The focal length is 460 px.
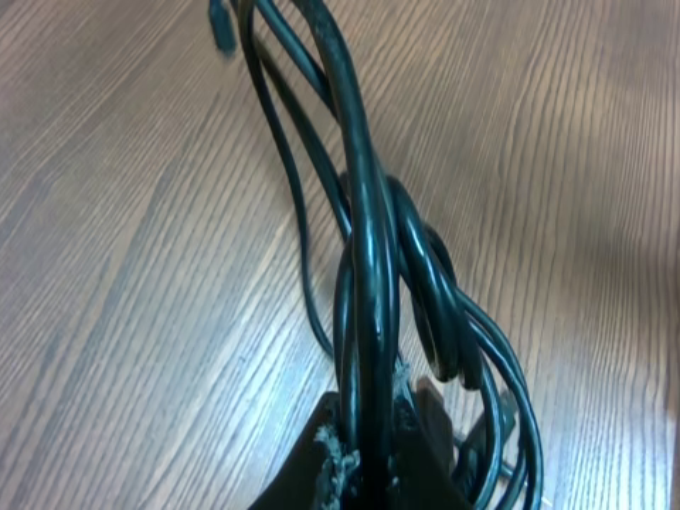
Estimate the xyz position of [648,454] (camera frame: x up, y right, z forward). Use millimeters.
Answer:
(-152, 235, 331)

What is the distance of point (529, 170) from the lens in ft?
1.410

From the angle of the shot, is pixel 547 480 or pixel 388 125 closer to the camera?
pixel 547 480

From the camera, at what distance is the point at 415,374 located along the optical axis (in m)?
0.356

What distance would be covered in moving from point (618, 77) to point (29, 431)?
2.066ft

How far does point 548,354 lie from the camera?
36.1cm

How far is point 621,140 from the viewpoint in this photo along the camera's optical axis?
44.5cm

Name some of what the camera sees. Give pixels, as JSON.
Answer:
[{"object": "strands", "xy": [373, 242]}]

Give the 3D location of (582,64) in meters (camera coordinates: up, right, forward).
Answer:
(0.211, 0.268, 0.486)

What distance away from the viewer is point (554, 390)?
0.350 metres

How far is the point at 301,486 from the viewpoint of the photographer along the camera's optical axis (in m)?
0.060

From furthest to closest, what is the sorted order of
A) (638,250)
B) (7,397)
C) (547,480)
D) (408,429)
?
1. (638,250)
2. (7,397)
3. (547,480)
4. (408,429)

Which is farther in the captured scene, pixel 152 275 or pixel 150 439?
pixel 152 275

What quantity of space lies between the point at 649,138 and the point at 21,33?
0.650 metres

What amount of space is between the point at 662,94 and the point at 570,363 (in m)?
0.330

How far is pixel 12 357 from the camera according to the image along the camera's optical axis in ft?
1.185

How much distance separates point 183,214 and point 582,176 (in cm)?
37.3

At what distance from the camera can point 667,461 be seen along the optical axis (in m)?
0.329
